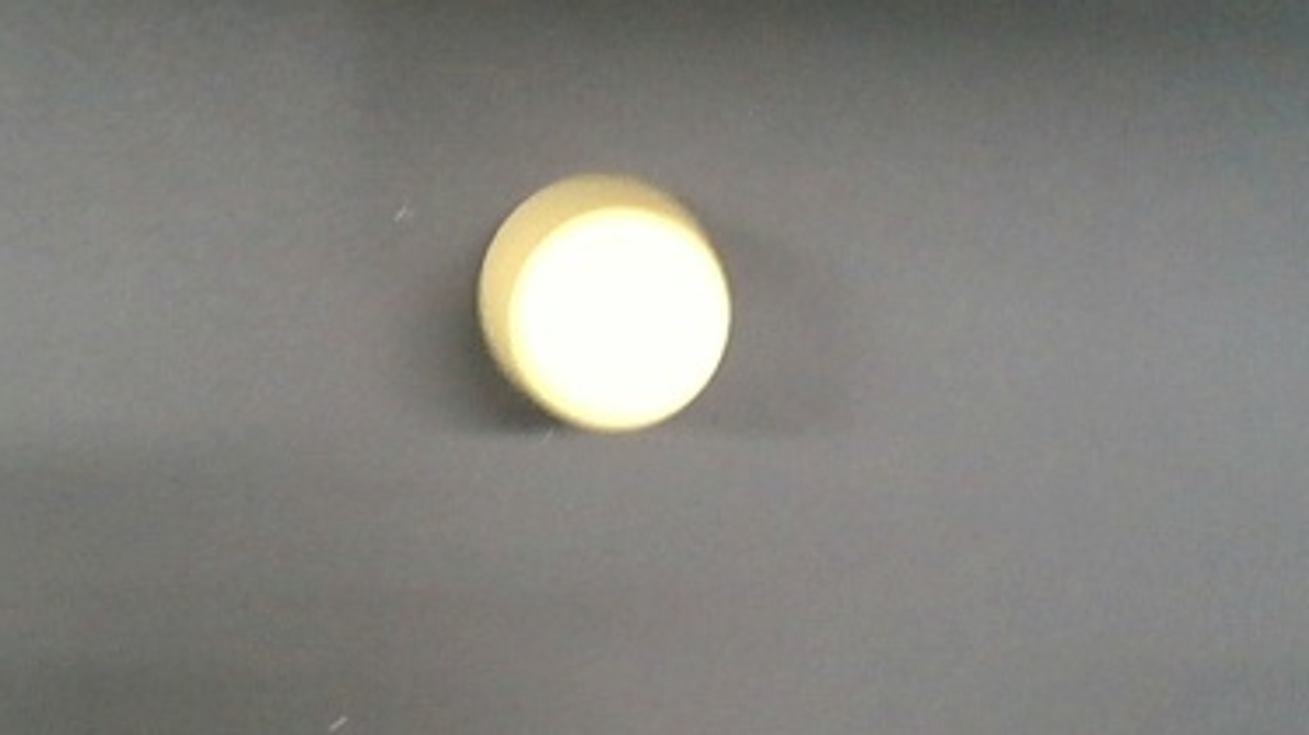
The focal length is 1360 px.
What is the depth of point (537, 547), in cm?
45.1
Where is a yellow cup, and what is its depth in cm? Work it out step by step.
Position in the image: (607, 302)
Endpoints: (520, 389), (691, 218)
Apparent span = sqrt((691 - 520)**2 + (389 - 218)**2) = 242 px
True span ~ 6.3 cm
Distance from the camera = focal length * true span / apparent span = 1360 * 6.3 / 242 = 35.4 cm
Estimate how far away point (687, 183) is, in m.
0.431
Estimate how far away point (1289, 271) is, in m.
0.445
